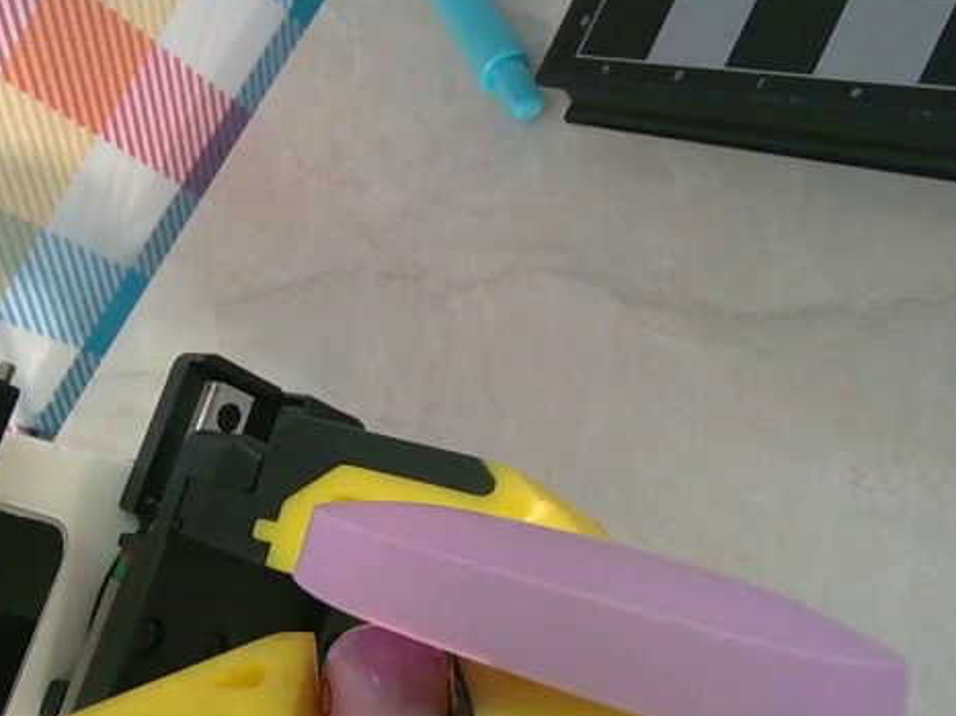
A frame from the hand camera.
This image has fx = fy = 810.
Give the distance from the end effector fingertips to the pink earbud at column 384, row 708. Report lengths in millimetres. 8 millimetres.
